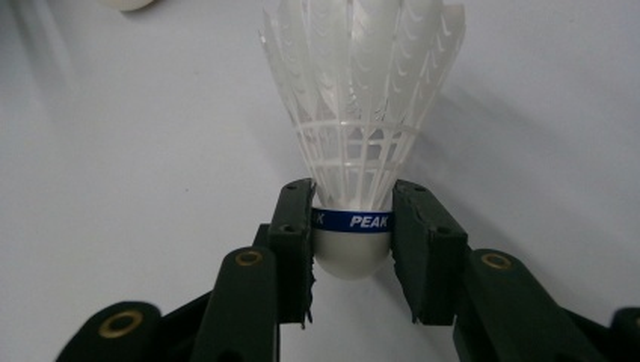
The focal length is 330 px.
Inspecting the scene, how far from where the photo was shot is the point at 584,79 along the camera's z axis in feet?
0.41

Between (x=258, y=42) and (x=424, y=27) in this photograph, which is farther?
(x=258, y=42)

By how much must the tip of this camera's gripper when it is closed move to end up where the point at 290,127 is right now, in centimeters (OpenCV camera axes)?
(-2.3, -3.2, 4.5)

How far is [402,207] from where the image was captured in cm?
8.0

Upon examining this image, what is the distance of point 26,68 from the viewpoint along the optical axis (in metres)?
0.25

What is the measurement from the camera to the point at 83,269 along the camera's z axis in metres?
0.17

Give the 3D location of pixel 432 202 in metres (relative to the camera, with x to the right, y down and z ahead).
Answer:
(0.027, 0.005, 0.079)

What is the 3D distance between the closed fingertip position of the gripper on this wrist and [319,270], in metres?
0.03

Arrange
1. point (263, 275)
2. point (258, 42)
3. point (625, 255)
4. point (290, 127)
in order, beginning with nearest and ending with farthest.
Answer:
point (263, 275) < point (625, 255) < point (290, 127) < point (258, 42)

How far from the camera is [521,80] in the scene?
0.13 m

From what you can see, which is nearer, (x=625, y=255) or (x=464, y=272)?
(x=464, y=272)

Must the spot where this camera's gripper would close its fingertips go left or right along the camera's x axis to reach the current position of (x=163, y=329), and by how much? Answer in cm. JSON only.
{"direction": "left", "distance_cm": 3.6}

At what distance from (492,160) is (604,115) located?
4.2 cm

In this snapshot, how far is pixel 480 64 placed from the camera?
5.56 inches

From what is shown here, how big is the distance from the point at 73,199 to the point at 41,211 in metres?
0.02

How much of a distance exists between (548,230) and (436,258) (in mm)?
72

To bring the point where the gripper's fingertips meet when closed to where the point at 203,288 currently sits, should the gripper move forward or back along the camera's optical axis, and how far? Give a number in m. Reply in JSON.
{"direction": "forward", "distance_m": 0.030}

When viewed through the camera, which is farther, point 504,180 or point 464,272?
point 504,180

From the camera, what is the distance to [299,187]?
0.294 ft

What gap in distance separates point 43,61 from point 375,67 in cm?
28.9

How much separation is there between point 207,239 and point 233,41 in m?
0.11

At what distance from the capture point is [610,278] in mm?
104

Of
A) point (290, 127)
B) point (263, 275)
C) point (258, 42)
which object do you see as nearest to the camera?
point (263, 275)

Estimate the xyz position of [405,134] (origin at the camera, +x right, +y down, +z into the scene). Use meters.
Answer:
(0.019, -0.010, 0.074)

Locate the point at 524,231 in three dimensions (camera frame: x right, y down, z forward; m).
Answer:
(0.072, 0.018, 0.115)

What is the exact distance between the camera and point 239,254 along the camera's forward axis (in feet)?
0.22

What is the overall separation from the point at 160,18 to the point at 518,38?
0.21 meters
